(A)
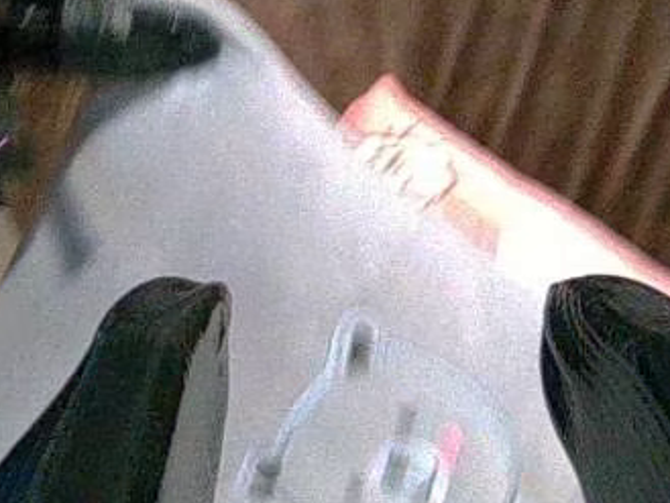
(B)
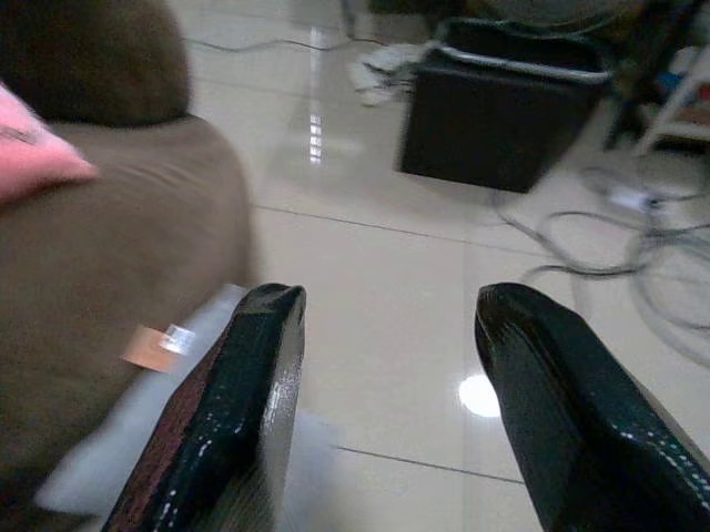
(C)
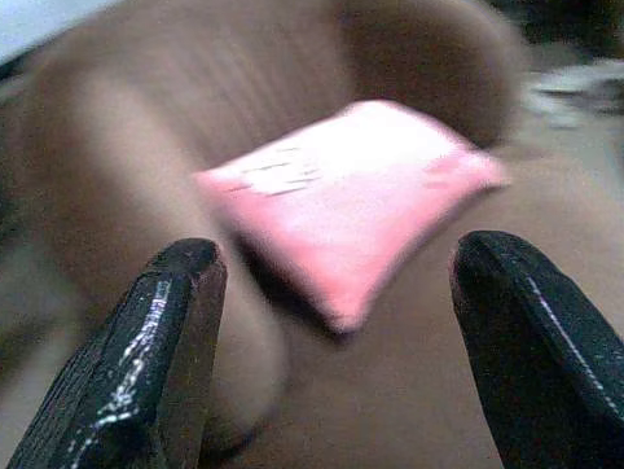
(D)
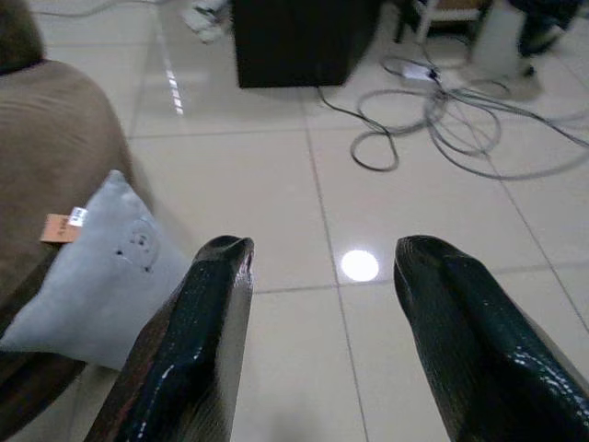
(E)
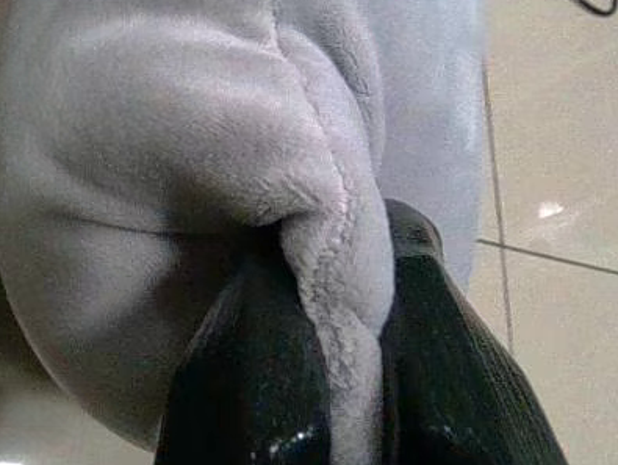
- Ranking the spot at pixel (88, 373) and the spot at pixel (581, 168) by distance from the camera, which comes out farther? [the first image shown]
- the spot at pixel (581, 168)
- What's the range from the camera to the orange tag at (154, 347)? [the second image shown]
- about 51.1 centimeters
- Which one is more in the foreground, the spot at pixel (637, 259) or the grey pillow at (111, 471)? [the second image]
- the grey pillow at (111, 471)
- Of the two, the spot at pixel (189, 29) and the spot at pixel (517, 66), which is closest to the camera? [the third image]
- the spot at pixel (189, 29)
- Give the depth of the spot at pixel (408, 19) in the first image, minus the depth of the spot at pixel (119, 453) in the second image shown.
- 20.4 centimeters
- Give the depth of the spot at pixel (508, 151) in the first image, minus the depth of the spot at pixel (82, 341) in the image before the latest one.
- 15.6 centimeters
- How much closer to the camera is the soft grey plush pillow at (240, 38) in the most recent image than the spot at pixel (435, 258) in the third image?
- 63.9 centimeters
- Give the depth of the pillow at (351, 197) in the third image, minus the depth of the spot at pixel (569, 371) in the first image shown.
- 59.1 centimeters
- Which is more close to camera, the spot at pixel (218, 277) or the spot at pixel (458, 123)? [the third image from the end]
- the spot at pixel (218, 277)
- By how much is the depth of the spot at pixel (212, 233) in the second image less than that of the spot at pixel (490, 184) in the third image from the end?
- 22.5 centimeters
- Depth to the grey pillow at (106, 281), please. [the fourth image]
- about 52.7 centimeters
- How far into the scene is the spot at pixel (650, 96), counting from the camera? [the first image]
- about 62.3 centimeters
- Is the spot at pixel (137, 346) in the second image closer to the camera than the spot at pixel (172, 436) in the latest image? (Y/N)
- N
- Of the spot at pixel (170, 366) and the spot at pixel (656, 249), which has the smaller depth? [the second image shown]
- the spot at pixel (170, 366)
